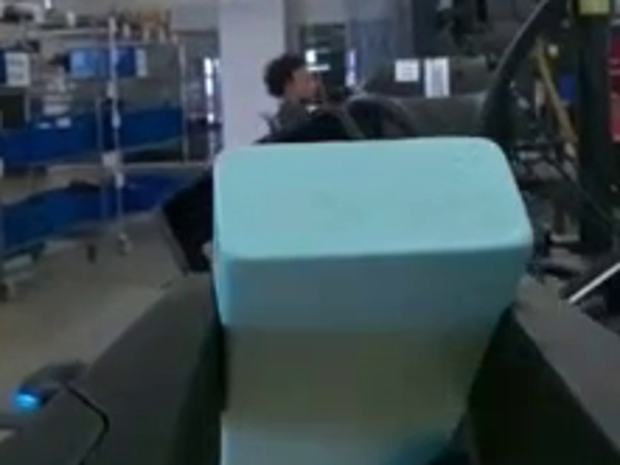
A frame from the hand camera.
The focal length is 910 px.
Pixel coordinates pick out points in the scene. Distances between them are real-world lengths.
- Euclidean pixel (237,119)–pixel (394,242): 531 cm
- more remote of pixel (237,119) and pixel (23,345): Pixel (237,119)
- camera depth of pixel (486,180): 9 cm
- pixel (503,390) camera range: 9 cm
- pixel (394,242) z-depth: 9 cm
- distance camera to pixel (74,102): 511 cm
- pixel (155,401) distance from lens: 7 cm
